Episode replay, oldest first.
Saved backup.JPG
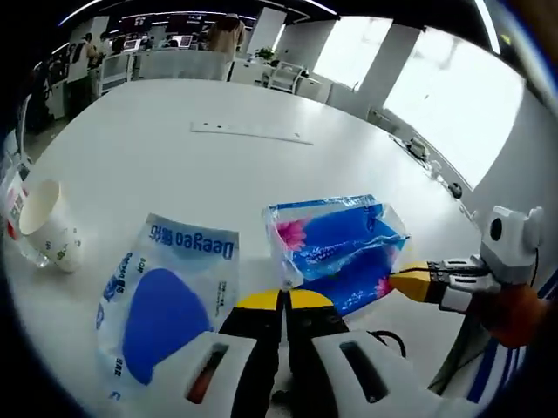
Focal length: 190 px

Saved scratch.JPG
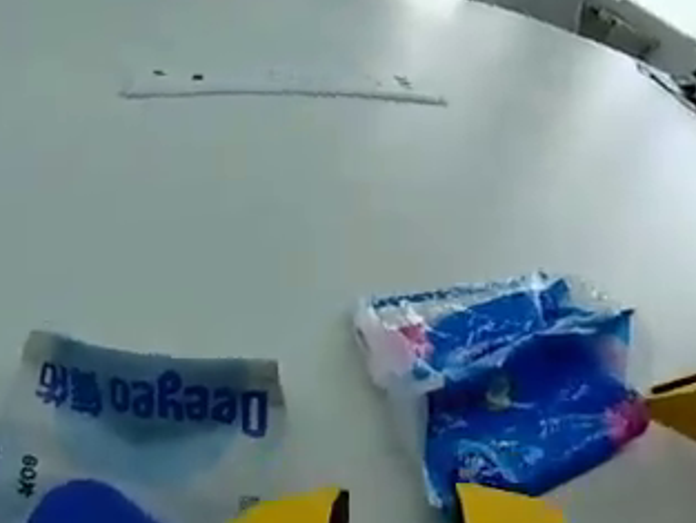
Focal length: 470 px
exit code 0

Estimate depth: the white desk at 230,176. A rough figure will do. Around 27 cm
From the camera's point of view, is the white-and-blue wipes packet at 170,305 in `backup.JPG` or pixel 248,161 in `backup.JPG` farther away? Pixel 248,161 in `backup.JPG`
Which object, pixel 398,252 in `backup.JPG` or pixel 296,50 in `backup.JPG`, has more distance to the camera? Pixel 296,50 in `backup.JPG`
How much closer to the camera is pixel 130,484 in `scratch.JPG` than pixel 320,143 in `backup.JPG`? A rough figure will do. 34 cm
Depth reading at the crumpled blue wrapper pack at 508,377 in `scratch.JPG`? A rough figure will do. Around 19 cm
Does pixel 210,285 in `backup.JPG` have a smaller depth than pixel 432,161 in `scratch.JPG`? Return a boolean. True
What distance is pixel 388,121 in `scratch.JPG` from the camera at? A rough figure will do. Around 37 cm
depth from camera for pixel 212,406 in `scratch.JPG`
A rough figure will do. Around 15 cm
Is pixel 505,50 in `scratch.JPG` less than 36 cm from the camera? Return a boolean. False
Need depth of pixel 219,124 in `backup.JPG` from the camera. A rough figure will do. Around 36 cm
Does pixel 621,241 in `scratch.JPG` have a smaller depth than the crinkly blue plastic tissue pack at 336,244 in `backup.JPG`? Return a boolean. False
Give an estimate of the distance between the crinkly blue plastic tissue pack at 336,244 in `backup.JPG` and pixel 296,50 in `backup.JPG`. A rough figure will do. Around 572 cm
